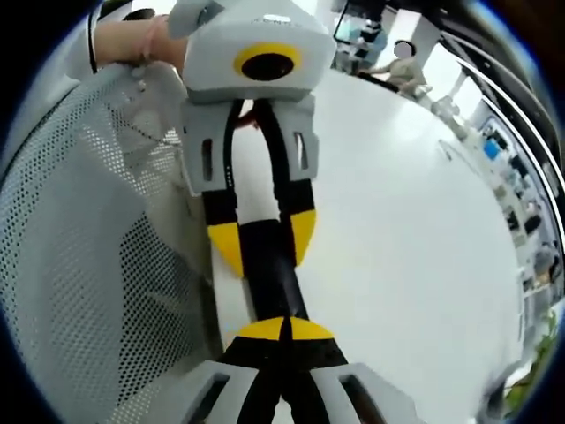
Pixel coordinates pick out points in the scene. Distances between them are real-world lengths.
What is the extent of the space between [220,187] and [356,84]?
67.9 cm

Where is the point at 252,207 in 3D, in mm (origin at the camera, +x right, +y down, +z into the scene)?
(-29, -19, 175)

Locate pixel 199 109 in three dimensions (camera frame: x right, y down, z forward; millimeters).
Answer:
(-50, -72, 89)

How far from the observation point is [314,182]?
0.204m

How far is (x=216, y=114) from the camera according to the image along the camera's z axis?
0.308 ft

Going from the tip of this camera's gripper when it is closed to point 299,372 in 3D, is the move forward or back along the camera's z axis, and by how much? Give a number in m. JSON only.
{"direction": "back", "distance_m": 0.076}

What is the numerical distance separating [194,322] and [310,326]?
10.5cm

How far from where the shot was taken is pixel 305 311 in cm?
12.8

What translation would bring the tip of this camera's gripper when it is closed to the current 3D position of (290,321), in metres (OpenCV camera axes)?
(-0.007, 0.000, -0.026)

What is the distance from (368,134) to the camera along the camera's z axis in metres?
0.289

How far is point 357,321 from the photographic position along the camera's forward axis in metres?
0.141

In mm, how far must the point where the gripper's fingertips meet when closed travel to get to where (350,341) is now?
63

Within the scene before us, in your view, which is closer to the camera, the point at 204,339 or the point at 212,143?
the point at 212,143

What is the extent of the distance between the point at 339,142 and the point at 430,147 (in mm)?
348

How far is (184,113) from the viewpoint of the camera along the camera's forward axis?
87mm

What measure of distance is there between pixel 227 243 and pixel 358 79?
818 mm

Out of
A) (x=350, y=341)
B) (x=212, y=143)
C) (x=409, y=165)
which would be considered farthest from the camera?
(x=409, y=165)

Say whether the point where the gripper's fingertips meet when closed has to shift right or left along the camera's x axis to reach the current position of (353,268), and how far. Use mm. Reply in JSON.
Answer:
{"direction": "right", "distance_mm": 55}

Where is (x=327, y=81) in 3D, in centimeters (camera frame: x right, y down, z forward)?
(12.9, -42.8, 41.6)

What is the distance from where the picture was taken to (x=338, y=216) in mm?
187

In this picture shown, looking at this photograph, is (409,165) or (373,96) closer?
(409,165)

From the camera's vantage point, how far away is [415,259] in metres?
0.181

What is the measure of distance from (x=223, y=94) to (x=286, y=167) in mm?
62

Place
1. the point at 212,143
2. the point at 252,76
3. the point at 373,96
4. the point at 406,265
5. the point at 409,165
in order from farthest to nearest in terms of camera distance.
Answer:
the point at 373,96, the point at 409,165, the point at 406,265, the point at 212,143, the point at 252,76

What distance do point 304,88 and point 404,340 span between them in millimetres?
229

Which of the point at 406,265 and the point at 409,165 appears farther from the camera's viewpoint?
the point at 409,165

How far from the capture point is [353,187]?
0.696ft
